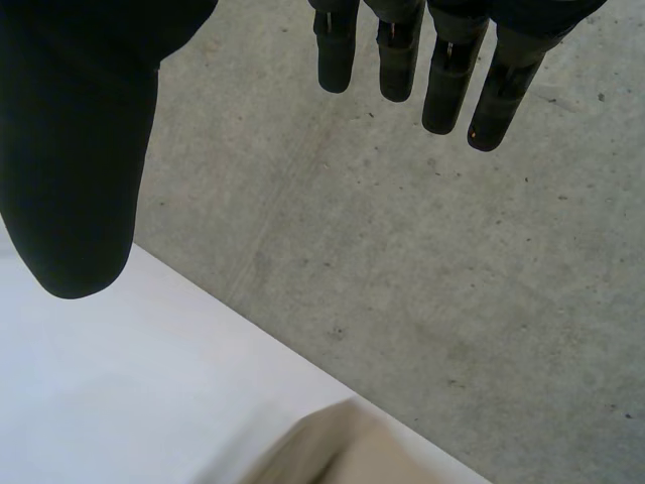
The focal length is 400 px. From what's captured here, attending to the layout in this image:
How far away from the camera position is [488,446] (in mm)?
641

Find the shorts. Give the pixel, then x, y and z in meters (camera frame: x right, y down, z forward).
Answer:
(333, 455), at (0.019, 0.291, 0.530)

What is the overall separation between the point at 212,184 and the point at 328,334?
1.149ft

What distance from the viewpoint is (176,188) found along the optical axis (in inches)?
30.23

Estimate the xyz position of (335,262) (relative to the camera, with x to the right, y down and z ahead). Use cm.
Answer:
(2.8, 4.2, 69.2)

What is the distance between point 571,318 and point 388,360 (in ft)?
0.953

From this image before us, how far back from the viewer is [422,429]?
2.189 ft

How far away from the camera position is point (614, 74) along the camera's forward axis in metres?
0.566

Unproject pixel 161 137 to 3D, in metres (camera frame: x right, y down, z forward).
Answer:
(-0.306, -0.197, 0.771)

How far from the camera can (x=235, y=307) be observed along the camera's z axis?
0.747m

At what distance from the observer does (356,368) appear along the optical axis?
0.692 metres

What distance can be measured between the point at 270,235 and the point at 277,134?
18.1 centimetres

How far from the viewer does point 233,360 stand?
2.006 feet

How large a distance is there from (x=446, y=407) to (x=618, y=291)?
315 millimetres

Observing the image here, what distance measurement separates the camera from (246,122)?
0.722 m
